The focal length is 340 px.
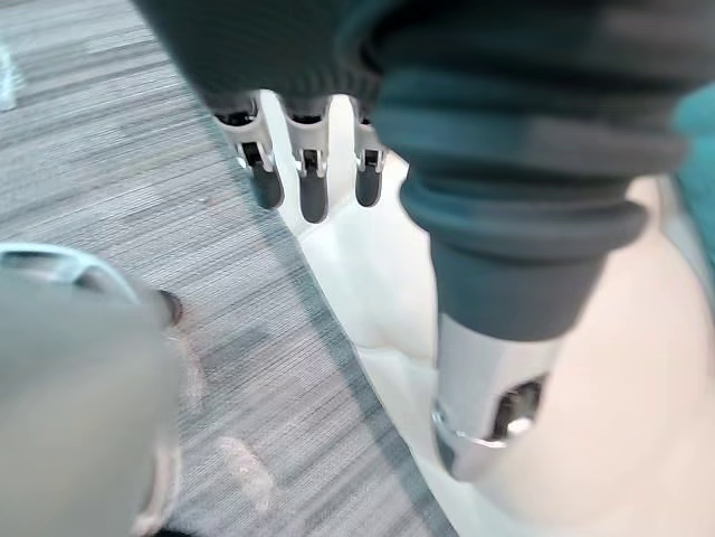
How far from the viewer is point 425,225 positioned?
65 millimetres

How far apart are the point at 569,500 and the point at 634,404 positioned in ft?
0.33

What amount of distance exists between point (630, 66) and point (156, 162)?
648mm

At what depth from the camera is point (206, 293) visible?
54.5 centimetres

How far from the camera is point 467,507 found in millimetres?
452

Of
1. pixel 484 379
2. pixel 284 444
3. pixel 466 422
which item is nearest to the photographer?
pixel 484 379

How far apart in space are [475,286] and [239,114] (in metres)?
0.09

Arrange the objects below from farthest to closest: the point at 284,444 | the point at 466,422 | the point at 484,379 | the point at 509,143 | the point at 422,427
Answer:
the point at 284,444, the point at 422,427, the point at 466,422, the point at 484,379, the point at 509,143

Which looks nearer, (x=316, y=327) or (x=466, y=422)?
(x=466, y=422)

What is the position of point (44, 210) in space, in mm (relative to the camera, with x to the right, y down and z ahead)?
(-466, -97, 485)

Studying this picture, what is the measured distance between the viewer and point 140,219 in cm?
52.6

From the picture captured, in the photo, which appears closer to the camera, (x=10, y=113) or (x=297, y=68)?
(x=297, y=68)

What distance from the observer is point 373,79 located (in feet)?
0.20

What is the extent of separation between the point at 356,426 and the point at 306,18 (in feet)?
2.08

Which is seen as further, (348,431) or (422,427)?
(348,431)

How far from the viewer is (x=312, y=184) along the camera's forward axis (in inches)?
7.09

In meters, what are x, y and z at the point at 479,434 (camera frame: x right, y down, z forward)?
(0.038, 0.052, 0.113)

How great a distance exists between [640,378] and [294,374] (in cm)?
46.7

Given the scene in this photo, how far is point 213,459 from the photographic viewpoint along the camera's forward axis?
20.57 inches

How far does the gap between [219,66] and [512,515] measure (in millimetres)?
438

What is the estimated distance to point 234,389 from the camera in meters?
0.54

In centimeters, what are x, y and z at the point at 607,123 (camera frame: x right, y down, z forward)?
(3.4, -2.2, 4.7)

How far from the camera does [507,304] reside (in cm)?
6.7
